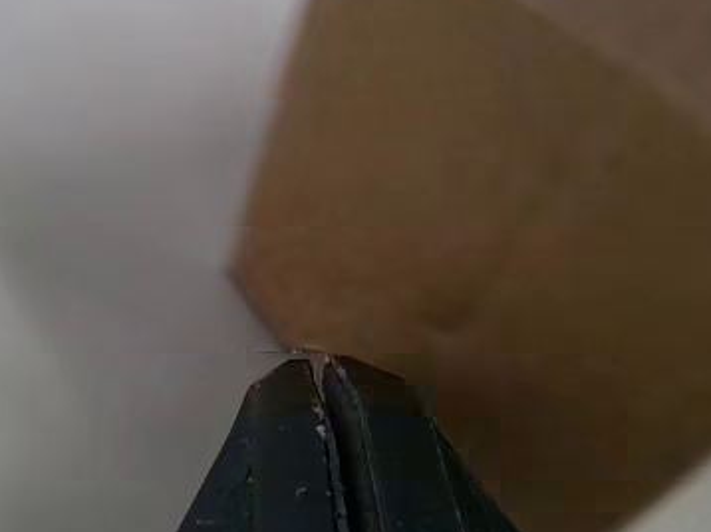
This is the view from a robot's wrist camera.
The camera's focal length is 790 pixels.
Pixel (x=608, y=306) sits 7 centimeters from the camera.
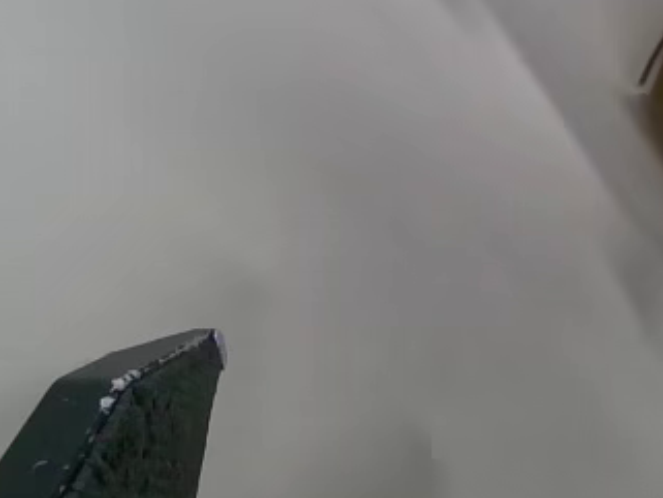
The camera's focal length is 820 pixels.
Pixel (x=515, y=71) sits 19 centimeters from the camera.
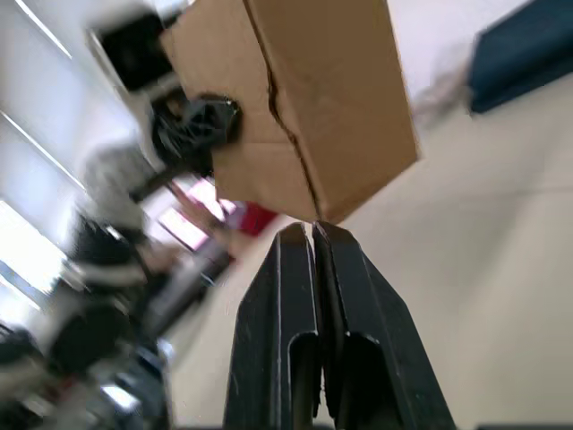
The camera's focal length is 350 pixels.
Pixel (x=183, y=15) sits 17 centimeters from the camera.
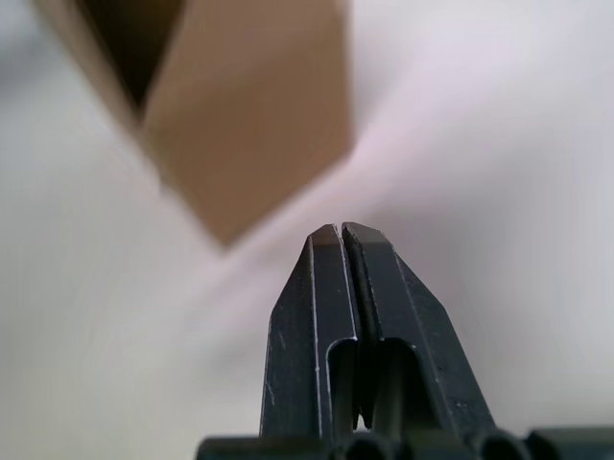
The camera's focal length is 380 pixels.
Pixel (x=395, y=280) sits 7 centimeters from the camera.
